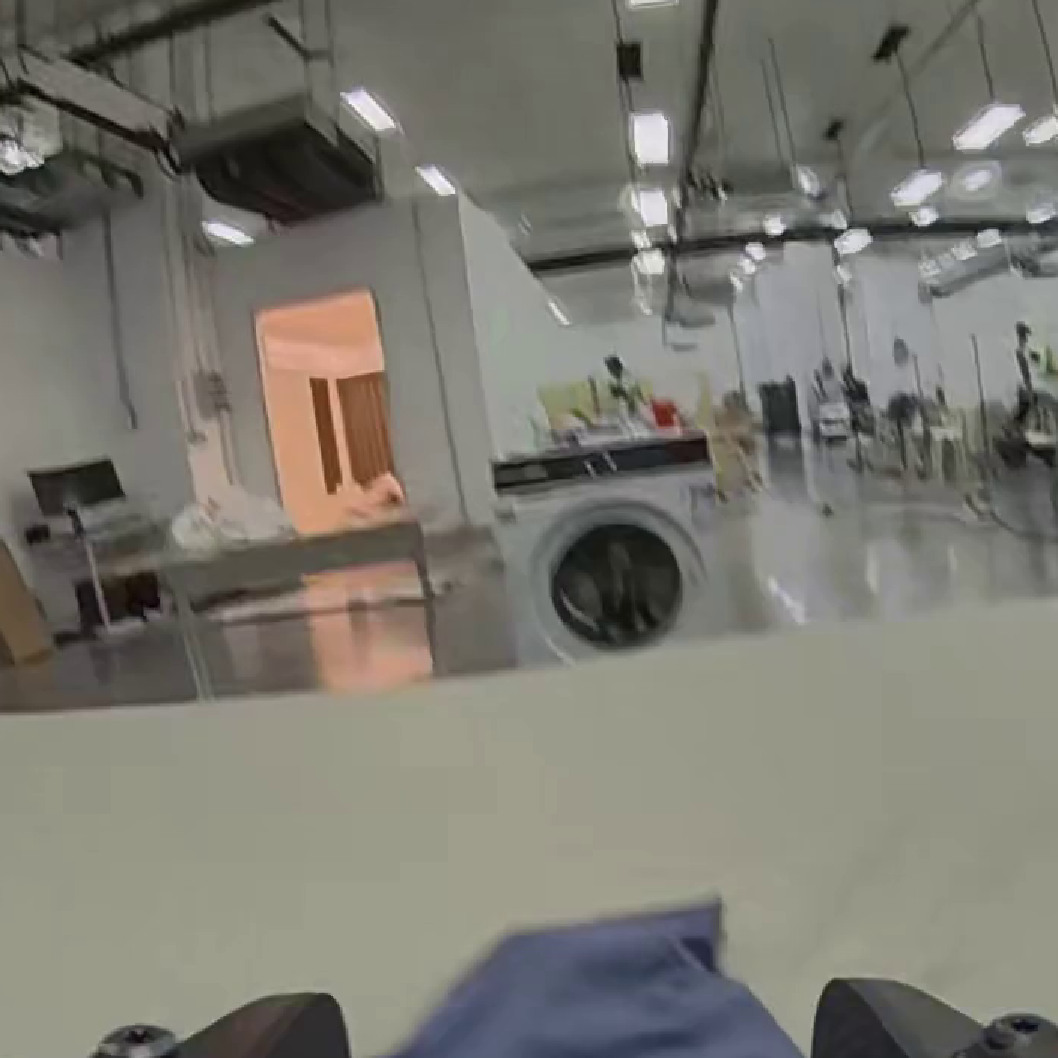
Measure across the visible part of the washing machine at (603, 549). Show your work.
Actual size ≈ 51.8 cm
Endpoints: (504, 561), (697, 539)
Apparent size = √((697 − 504)² + (561 − 539)²) = 194 px
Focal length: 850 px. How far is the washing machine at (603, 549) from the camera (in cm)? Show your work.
Distance from the camera = focal length × actual size / apparent size = 850 × 51.8 / 194 = 227.0 cm
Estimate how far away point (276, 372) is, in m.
7.239
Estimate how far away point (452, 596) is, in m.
5.616
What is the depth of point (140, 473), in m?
6.521
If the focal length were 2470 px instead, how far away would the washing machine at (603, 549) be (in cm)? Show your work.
Distance from the camera = focal length × actual size / apparent size = 2470 × 51.8 / 194 = 659.5 cm
